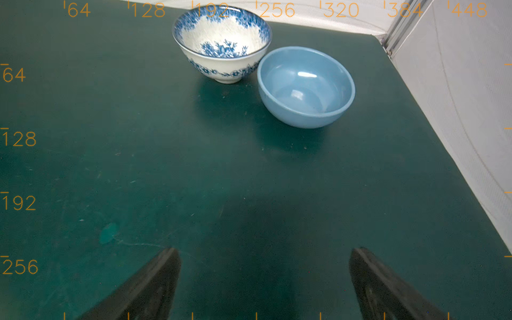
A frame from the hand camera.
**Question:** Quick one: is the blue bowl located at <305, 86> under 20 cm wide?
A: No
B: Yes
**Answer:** B

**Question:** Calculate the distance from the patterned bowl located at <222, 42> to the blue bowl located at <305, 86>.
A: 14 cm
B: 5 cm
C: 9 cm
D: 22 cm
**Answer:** A

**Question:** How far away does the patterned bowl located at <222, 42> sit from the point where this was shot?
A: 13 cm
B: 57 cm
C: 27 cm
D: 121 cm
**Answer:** C

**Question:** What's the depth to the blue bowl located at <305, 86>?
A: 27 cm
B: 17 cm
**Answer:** A

